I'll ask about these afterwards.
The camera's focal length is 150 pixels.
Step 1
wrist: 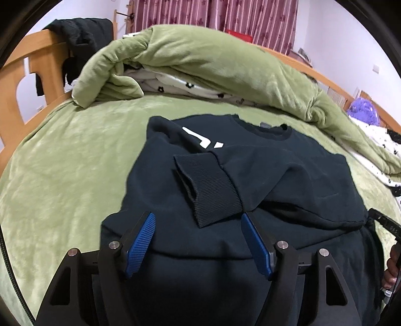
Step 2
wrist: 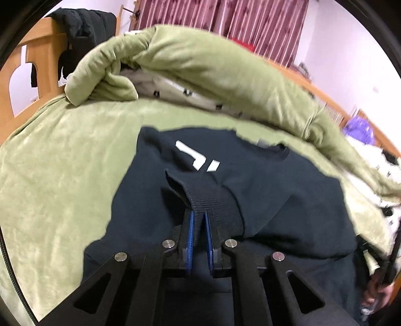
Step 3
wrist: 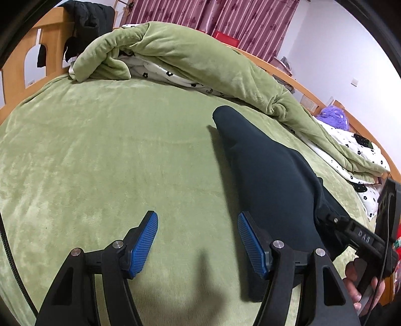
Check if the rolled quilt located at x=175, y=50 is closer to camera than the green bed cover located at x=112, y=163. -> nope
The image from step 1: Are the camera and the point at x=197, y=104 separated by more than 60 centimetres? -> nope
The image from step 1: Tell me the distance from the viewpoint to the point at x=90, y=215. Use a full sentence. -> The camera is separated from the point at x=90, y=215 by 16.7 centimetres.
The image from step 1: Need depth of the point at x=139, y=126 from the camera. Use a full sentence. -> The depth at the point at x=139, y=126 is 32.0 centimetres.
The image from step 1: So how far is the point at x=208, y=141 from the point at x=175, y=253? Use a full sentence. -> Measured point to point, the point at x=208, y=141 and the point at x=175, y=253 are 20.1 centimetres apart.
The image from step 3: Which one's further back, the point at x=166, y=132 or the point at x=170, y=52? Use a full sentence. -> Of the point at x=166, y=132 and the point at x=170, y=52, the one farther from the camera is the point at x=170, y=52.
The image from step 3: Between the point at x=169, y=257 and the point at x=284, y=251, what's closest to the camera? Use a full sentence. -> Between the point at x=169, y=257 and the point at x=284, y=251, the one closer to the camera is the point at x=284, y=251.
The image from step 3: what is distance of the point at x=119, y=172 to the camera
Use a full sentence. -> The picture puts the point at x=119, y=172 at a depth of 20.9 centimetres.
